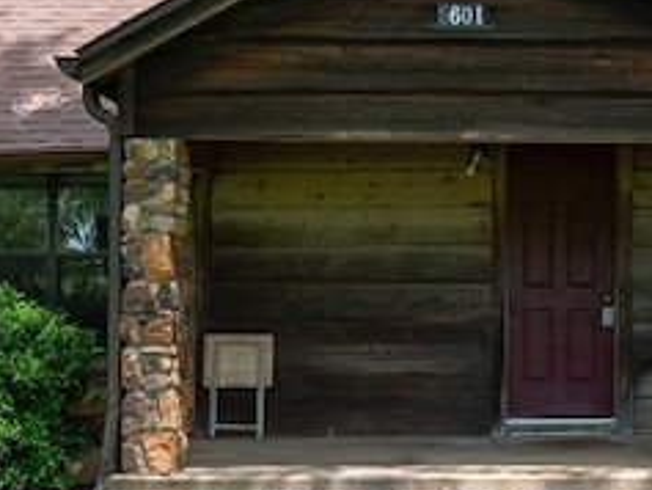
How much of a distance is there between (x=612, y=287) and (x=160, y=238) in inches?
152

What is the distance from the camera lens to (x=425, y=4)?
751cm

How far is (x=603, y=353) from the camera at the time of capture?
9198 mm

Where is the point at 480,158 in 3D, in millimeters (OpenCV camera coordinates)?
(1290, -718, 9253)

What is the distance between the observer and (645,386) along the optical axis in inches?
359

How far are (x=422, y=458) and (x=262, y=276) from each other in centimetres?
229

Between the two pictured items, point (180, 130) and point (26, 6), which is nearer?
point (180, 130)

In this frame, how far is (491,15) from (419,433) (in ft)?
11.8

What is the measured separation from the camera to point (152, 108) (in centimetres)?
762

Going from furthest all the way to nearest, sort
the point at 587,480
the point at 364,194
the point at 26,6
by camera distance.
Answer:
the point at 26,6 → the point at 364,194 → the point at 587,480

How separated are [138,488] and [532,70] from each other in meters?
3.76

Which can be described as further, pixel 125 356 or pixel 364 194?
pixel 364 194

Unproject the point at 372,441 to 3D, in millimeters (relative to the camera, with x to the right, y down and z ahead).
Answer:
(388, 1612, 9050)

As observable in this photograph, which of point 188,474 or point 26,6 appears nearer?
point 188,474

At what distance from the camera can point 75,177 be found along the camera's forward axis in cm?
978

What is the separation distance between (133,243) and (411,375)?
9.33ft

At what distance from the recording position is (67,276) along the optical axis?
984 centimetres

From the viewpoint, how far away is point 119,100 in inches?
302

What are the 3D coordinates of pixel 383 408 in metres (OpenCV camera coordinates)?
(0.49, 1.38, 9.34)

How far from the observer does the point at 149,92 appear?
7626mm

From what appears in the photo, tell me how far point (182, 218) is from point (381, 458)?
2.23 meters

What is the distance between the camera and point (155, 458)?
7.44 m

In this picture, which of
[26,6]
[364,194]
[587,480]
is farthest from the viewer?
[26,6]
